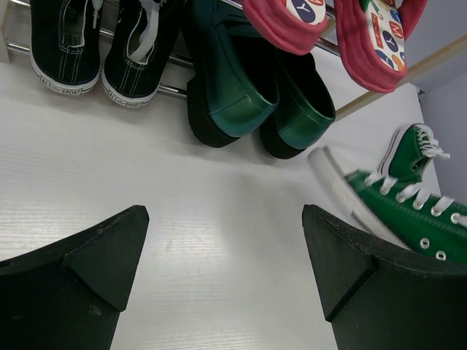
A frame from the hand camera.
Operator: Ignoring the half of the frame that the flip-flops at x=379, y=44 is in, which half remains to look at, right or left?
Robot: Left
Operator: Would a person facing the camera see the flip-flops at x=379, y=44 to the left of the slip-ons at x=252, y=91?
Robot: Yes
